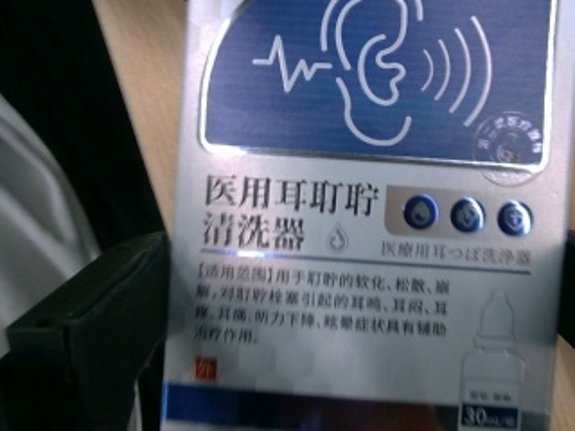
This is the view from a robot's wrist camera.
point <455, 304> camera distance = 7 centimeters
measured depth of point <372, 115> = 8 centimeters
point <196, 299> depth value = 8 centimeters
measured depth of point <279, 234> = 8 centimeters
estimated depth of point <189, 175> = 8 centimeters
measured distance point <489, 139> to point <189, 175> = 6 centimeters
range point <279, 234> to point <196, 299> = 2 centimeters
